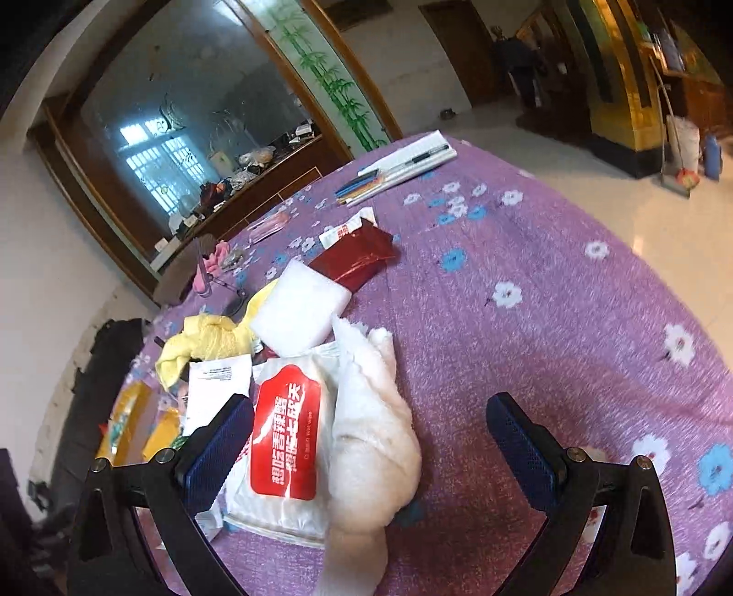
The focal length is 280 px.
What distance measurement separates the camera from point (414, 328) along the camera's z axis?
0.194 m

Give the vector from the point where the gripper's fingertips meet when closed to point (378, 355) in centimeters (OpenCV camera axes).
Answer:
(0.3, -1.5, 1.7)

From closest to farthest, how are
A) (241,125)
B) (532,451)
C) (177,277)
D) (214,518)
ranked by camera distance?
(532,451)
(214,518)
(177,277)
(241,125)

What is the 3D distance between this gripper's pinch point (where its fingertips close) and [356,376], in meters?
0.012

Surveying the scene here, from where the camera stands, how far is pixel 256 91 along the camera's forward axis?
941mm

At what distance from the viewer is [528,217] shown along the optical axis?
0.662ft

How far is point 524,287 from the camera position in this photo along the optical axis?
165mm

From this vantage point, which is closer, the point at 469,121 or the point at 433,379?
the point at 433,379

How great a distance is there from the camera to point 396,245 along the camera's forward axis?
0.906 ft

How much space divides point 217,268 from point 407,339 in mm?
561

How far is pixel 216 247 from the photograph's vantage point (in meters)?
0.670

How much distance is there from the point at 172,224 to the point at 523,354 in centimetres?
163.4

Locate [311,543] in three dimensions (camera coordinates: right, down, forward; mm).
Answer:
(-31, 120, 109)

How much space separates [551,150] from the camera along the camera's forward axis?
5.069 ft

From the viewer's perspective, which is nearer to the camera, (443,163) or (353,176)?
(443,163)

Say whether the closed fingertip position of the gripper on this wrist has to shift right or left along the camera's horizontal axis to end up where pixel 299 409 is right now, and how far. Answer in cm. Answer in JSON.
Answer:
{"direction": "left", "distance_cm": 4.0}

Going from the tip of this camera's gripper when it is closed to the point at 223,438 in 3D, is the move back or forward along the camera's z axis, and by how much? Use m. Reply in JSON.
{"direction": "back", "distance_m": 0.045}

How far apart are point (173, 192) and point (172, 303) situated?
3.604 feet

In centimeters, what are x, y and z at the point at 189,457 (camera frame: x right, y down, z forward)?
(-5.7, 4.5, 6.7)

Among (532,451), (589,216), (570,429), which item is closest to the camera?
(532,451)

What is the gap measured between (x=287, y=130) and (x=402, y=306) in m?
1.290

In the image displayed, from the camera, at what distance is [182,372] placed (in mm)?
238

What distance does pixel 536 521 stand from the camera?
79 millimetres

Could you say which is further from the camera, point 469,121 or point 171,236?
point 469,121

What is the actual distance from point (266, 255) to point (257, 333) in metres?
0.282

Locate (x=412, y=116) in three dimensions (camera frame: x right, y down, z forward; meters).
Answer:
(0.594, -2.759, 3.231)

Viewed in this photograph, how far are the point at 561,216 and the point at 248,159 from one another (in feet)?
4.235
